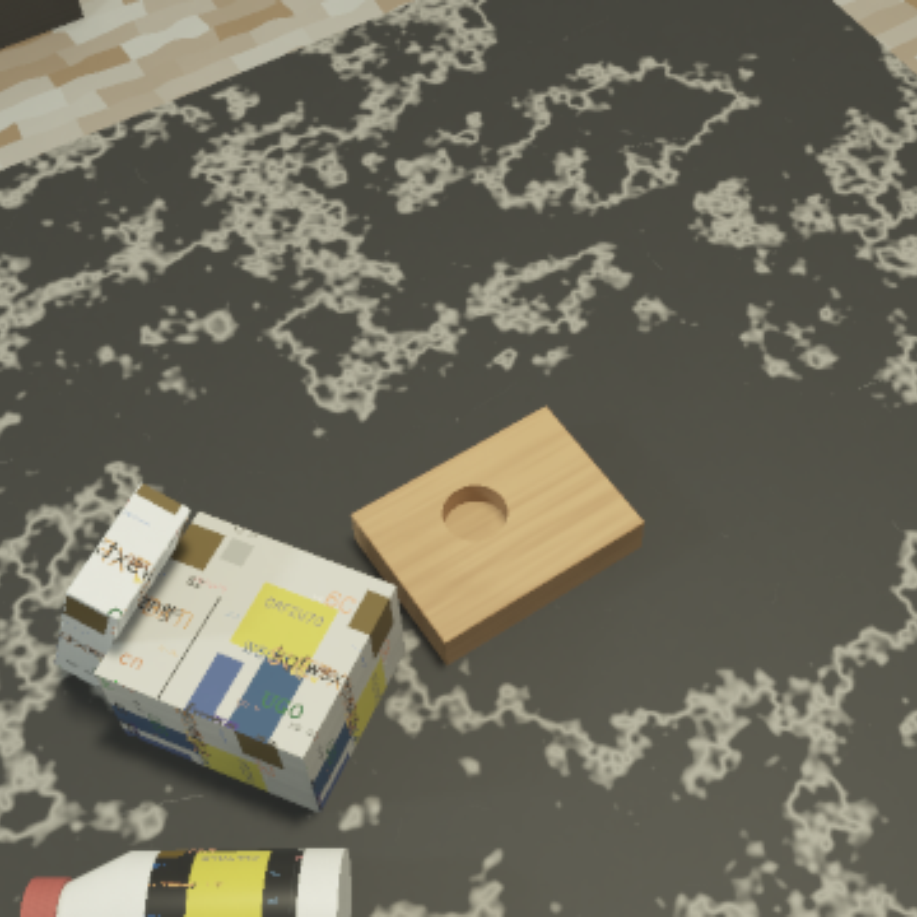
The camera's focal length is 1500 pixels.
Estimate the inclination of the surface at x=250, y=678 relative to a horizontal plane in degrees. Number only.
0
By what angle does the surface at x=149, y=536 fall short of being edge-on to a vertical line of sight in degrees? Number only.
70
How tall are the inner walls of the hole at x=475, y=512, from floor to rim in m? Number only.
0.014
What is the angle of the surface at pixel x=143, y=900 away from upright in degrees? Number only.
86
